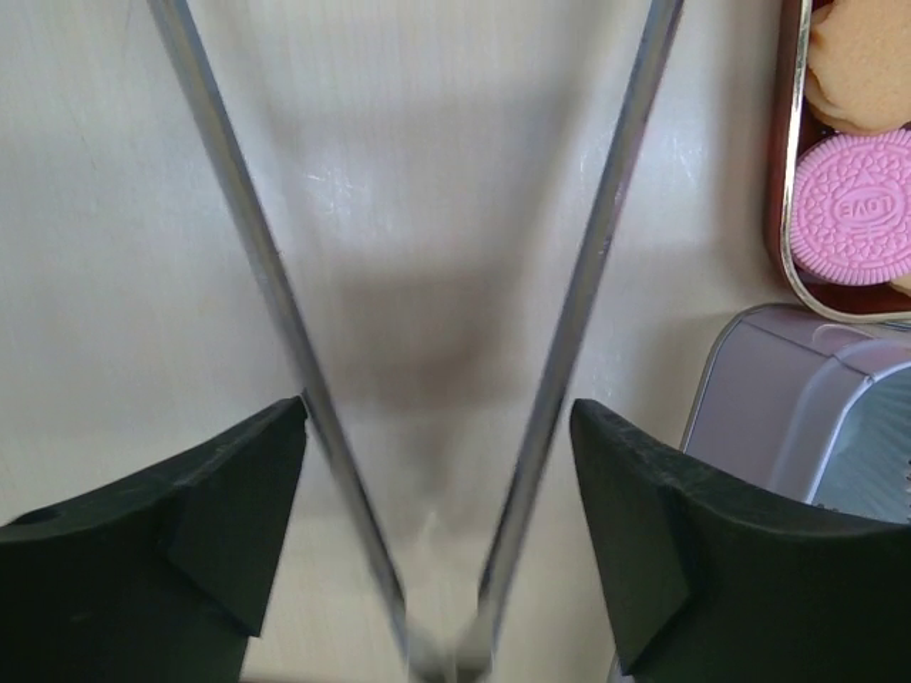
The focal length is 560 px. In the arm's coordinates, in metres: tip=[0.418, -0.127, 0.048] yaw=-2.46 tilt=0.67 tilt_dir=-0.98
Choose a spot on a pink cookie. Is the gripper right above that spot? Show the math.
Pink cookie: at (853, 207)
Where the gripper would land: (434, 376)
Gap right in the picture ≈ 0.120 m
Gap up in the picture ≈ 0.053 m
Picture right, in the arm's axes = (cos(yaw), sin(yaw)) = (cos(-2.46), sin(-2.46)) = (-0.777, -0.630)
Picture up, in the arm's axes = (-sin(yaw), cos(yaw)) = (0.630, -0.777)
Move = gap right × picture right + gap up × picture up = 0.120 × (-0.777, -0.630) + 0.053 × (0.630, -0.777) = (-0.060, -0.117) m
Goal = tip + move = (0.418, -0.127) + (-0.060, -0.117) = (0.358, -0.244) m
Distance to move = √((-0.060)² + (-0.117)²) = 0.131 m
Lined up (within 0.02 m)? 0.131 ≥ 0.02, so no
